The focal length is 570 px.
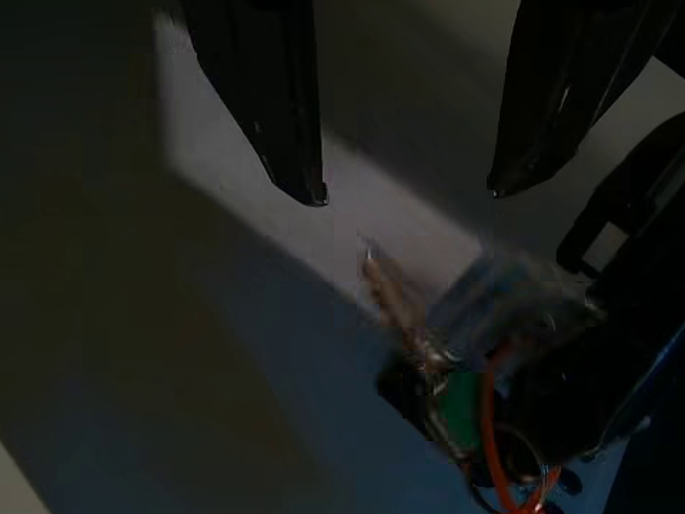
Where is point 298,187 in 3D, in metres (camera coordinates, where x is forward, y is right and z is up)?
(0.097, -0.007, 0.012)

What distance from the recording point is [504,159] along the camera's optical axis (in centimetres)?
10.0

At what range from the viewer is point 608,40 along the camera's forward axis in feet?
0.228

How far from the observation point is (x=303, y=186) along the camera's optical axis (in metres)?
0.096

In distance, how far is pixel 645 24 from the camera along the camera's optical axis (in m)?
0.070

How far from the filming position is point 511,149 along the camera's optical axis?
0.096 m

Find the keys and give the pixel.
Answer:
(397,299)

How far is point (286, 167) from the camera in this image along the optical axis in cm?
9.2

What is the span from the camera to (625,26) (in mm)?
68

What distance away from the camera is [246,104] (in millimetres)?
81

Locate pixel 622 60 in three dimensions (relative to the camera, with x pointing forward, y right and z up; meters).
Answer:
(0.073, 0.036, 0.025)
